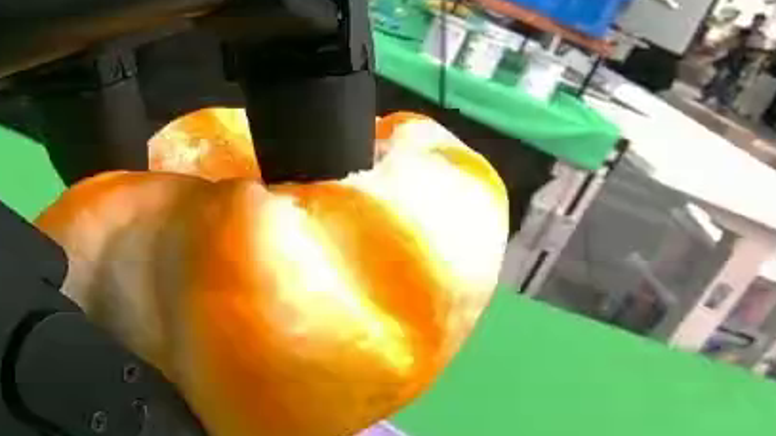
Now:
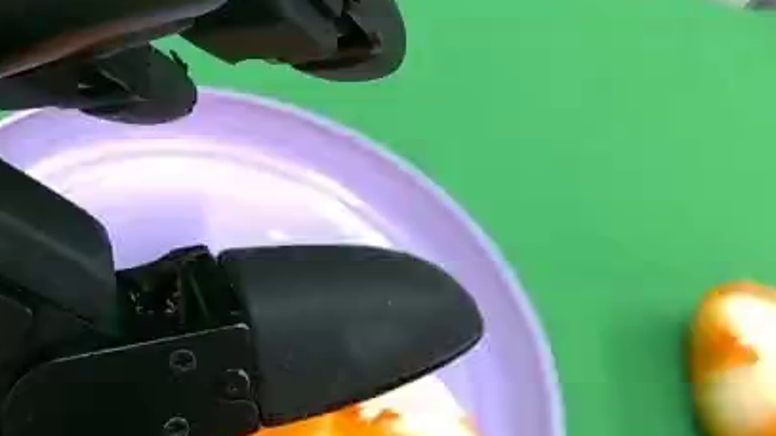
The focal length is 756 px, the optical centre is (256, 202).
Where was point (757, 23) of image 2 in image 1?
[705, 369]
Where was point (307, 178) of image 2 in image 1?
out of view
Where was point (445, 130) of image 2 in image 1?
[457, 433]
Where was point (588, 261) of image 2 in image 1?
out of view
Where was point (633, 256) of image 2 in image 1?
out of view
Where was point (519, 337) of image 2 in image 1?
out of view
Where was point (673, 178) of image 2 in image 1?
out of view
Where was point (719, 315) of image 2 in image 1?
out of view
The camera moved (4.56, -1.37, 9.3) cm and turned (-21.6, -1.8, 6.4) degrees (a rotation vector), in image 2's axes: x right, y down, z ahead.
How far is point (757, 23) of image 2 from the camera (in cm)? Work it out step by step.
In image 1: (705, 369)
Lens distortion: too large to triangulate
Depth ≈ 51.3 cm
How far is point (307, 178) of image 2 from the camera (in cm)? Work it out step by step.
In image 1: out of view, so can't triangulate
Depth ≈ 27.6 cm
